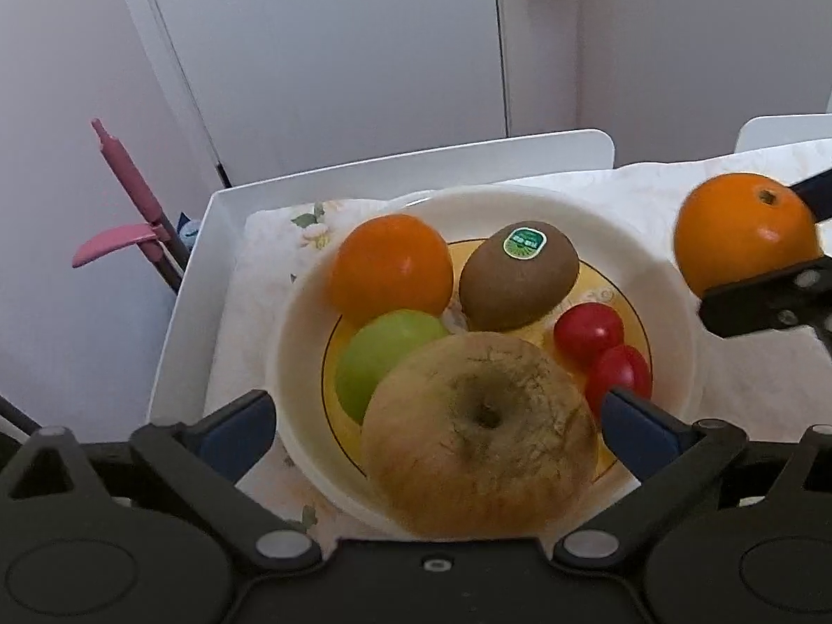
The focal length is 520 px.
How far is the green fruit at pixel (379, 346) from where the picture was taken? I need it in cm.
20.5 cm.
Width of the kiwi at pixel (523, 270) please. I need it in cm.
6.3 cm.
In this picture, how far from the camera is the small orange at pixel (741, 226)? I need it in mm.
149 mm.
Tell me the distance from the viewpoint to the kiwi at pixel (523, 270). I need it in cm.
24.4 cm.
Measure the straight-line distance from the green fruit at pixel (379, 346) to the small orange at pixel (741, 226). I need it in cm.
14.1 cm.
